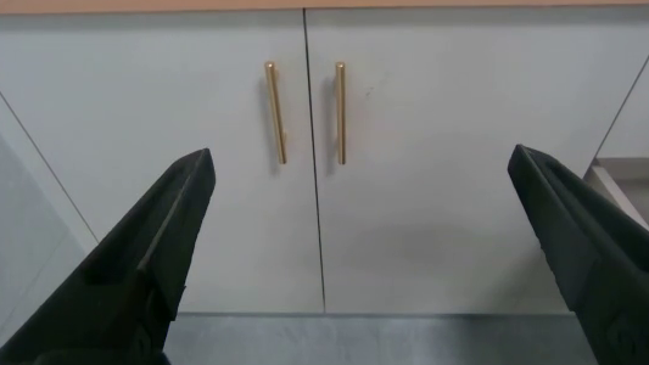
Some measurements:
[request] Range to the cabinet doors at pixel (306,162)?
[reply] ~55.3 cm
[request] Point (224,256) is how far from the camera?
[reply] ~70.1 cm
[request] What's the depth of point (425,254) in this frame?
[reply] ~70.5 cm
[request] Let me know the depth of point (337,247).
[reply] ~69.1 cm
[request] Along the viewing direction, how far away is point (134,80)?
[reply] ~46.0 cm
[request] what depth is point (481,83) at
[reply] ~46.6 cm
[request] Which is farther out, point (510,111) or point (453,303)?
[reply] point (453,303)
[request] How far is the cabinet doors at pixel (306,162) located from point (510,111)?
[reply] ~27.5 cm
